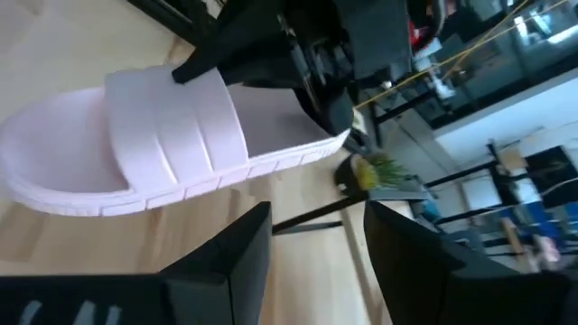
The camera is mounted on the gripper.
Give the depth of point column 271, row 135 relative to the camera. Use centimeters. About 20.5 cm.
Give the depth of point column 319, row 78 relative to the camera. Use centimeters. About 20.1 cm.
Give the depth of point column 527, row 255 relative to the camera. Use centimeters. About 267.8 cm.
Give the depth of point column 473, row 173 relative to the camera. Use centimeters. About 338.6 cm.
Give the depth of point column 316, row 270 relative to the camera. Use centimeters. About 48.3 cm.
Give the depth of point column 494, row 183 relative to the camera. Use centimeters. About 302.7 cm.
